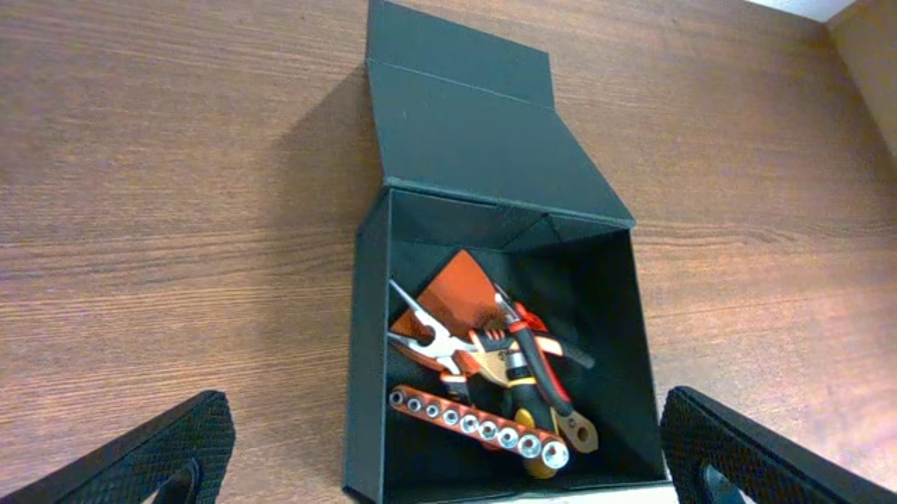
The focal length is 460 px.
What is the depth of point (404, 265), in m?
0.35
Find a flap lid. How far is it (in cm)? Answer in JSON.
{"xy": [478, 142], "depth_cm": 35.1}
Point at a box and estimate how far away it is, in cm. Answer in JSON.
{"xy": [496, 189], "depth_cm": 30.9}
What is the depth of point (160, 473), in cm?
7.3
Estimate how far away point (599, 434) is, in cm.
34.9
